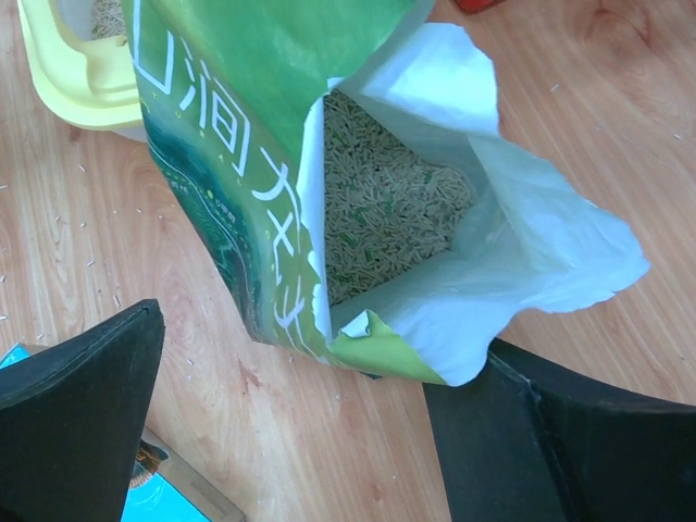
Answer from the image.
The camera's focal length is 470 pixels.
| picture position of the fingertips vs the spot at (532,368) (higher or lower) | higher |
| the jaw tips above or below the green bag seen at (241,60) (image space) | below |
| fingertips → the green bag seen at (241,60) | 7.8 cm |
